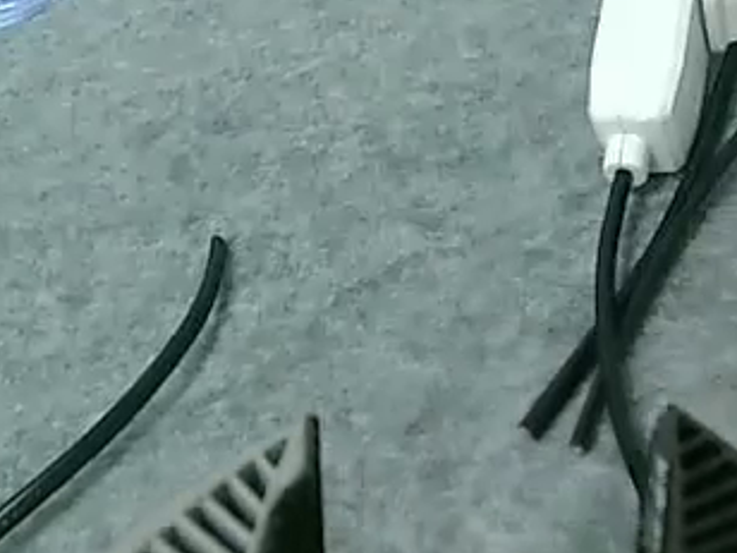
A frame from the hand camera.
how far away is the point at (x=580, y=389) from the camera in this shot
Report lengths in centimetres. 22.2cm
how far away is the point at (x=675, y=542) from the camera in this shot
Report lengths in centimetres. 10.4cm
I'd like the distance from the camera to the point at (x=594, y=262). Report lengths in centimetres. 24.1cm
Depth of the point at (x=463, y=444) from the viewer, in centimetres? 22.3cm
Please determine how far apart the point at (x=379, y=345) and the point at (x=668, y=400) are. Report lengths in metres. 0.067m
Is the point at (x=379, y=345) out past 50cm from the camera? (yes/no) no
